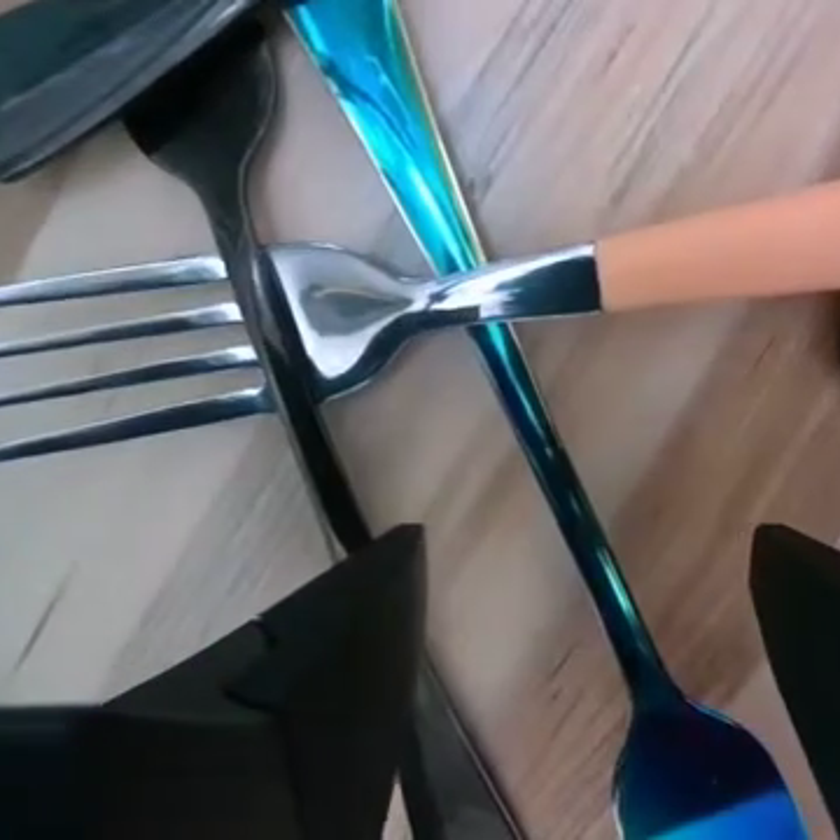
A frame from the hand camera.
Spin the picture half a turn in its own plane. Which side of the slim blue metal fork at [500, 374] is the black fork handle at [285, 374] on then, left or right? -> right
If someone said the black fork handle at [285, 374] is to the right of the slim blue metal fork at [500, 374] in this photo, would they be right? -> no
